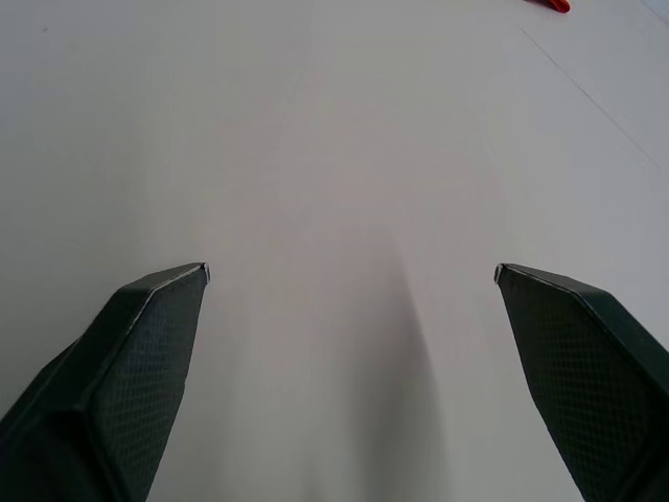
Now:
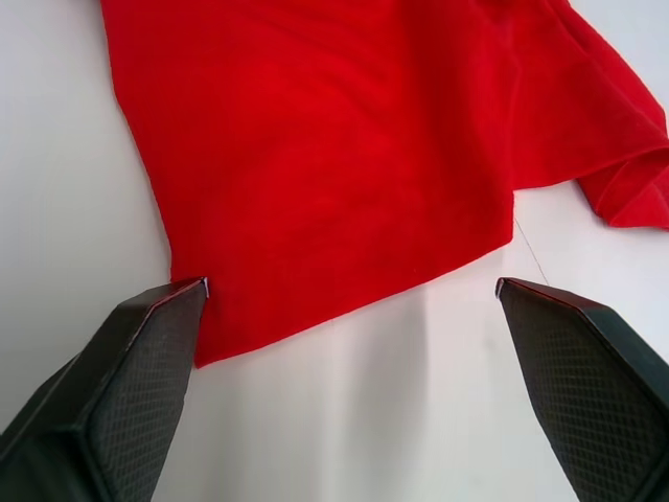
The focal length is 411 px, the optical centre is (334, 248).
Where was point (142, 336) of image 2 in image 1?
on the gripper
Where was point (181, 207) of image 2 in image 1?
out of view
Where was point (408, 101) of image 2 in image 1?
out of view
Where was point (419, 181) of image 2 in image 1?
out of view
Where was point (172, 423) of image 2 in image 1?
on the gripper
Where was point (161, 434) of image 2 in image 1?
on the gripper
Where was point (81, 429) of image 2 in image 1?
on the gripper
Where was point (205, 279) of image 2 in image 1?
on the gripper
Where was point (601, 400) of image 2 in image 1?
on the gripper
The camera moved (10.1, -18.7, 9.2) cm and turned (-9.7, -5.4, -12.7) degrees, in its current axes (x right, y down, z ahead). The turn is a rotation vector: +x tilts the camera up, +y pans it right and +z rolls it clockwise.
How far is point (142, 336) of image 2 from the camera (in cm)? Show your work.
Match in image 1: it moves with the camera, so can't triangulate
Estimated depth ~ 6.5 cm
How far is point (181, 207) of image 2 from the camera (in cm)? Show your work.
Match in image 1: out of view, so can't triangulate
Estimated depth ~ 10.6 cm
